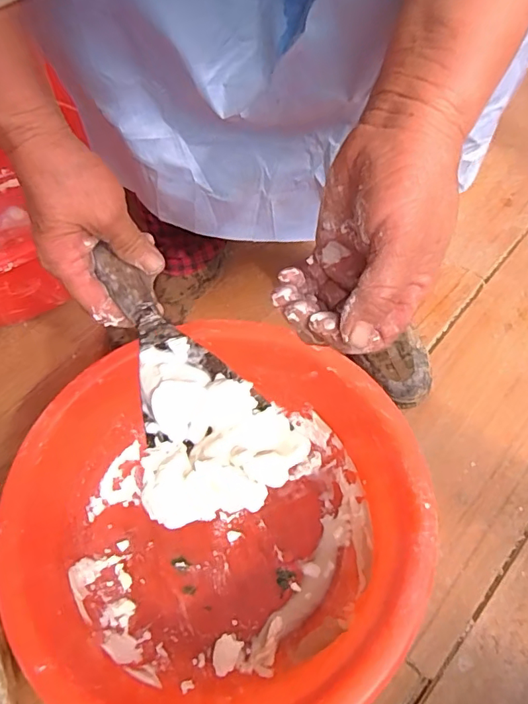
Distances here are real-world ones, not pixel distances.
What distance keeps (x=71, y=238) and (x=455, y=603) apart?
0.498 meters

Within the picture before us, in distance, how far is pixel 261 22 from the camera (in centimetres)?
35.2

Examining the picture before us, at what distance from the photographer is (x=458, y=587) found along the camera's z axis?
51.5 centimetres

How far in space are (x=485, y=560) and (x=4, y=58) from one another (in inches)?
23.36

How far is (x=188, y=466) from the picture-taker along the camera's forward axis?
0.809 feet

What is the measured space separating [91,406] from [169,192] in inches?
9.42

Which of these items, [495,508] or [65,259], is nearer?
[65,259]

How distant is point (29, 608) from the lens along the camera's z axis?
405 millimetres

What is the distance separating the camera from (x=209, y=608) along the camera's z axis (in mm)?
502

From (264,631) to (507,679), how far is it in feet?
0.768

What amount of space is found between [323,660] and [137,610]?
193 millimetres

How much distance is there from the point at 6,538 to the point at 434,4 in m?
0.479

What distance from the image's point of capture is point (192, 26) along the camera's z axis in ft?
1.121

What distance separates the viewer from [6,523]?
42.8 centimetres

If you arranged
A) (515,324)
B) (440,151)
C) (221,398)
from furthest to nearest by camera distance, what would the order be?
(515,324), (221,398), (440,151)

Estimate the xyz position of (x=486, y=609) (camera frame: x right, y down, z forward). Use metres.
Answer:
(0.225, 0.262, 0.504)

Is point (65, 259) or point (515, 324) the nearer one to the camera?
point (65, 259)

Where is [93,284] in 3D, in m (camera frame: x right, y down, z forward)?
(-0.105, -0.041, 0.300)

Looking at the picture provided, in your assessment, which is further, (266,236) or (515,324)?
(515,324)

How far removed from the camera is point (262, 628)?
491 millimetres

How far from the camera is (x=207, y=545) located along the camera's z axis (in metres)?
0.533

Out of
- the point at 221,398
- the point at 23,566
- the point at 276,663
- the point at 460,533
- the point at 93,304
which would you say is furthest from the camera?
the point at 460,533

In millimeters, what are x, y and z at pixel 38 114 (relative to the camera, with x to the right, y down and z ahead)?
(-122, -128, 266)
